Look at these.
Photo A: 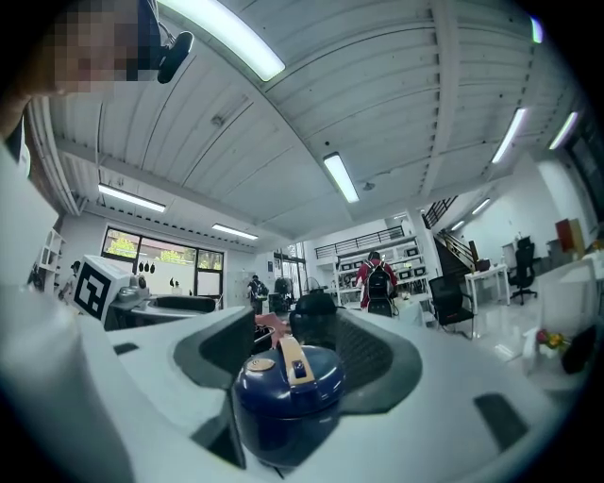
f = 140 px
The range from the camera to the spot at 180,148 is 133 cm.
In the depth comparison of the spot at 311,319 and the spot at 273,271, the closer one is the spot at 311,319.
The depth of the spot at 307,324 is 108 cm.
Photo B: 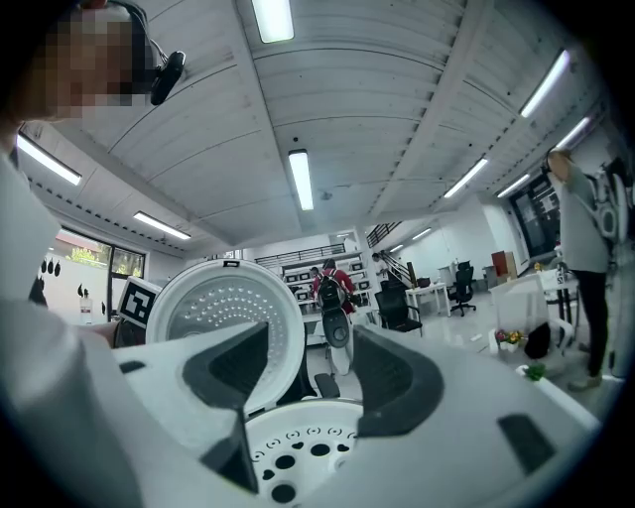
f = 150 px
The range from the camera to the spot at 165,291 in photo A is 292 cm.
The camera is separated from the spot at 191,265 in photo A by 371 cm.
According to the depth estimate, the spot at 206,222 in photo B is 275 cm from the camera.
